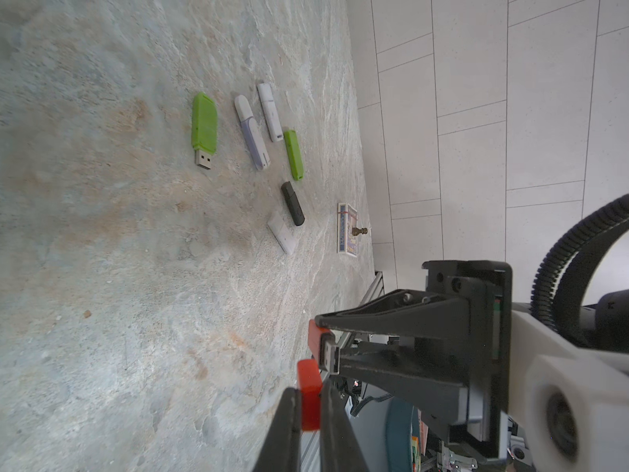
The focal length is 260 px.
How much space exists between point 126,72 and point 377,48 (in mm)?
599

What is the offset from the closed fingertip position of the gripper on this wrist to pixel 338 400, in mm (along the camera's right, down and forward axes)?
(8, -6, -12)

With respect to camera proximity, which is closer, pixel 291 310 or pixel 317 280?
pixel 291 310

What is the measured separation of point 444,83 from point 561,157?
0.272 meters

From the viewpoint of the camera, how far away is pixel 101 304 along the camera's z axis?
144 millimetres

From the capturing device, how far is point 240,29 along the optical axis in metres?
0.267

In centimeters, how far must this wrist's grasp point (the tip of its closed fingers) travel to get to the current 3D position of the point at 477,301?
10.3

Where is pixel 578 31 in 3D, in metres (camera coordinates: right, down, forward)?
(0.473, -0.342, 0.489)

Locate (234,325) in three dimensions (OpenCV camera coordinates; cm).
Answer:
(-7.2, 7.5, 23.2)

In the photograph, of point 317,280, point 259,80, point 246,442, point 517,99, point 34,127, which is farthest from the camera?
point 517,99

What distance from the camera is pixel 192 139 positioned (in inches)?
8.06

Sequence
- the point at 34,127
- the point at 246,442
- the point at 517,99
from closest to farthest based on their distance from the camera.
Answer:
the point at 34,127, the point at 246,442, the point at 517,99

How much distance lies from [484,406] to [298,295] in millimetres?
228

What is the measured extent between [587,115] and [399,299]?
0.612m

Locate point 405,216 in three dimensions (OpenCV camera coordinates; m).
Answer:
(0.231, -0.043, 0.677)

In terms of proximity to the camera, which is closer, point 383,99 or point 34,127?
point 34,127

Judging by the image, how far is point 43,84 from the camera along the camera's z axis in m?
0.131

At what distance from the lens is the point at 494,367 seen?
13.7 centimetres

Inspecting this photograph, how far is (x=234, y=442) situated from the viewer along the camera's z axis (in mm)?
222

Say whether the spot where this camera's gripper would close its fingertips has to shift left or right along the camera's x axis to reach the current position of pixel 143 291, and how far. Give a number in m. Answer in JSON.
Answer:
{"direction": "left", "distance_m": 0.108}

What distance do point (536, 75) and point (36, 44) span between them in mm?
716

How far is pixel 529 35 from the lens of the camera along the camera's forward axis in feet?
1.689

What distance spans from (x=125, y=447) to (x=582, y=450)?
0.211 meters

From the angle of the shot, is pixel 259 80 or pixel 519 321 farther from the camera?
pixel 259 80

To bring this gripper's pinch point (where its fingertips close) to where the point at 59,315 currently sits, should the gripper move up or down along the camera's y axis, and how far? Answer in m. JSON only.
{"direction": "up", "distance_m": 0.018}

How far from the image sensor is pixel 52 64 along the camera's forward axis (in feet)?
0.442

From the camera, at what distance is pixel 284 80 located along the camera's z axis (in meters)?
0.336
